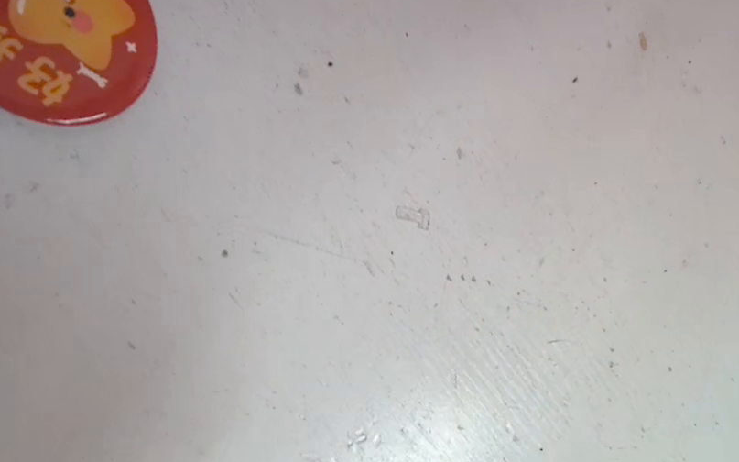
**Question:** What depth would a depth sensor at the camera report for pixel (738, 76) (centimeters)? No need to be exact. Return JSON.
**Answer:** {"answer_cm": 34}

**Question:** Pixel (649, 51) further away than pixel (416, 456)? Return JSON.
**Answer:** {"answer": true}

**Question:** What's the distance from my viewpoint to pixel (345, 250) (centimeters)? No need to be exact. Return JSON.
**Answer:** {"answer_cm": 20}

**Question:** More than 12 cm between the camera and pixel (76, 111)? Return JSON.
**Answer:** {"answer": true}

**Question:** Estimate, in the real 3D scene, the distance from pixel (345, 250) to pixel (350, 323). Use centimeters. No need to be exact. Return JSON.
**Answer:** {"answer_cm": 2}

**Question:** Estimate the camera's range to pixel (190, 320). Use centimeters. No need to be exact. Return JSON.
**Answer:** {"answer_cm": 17}

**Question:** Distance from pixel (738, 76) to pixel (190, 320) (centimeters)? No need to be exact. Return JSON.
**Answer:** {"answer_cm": 33}

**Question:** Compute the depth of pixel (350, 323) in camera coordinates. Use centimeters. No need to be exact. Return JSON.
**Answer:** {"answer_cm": 20}

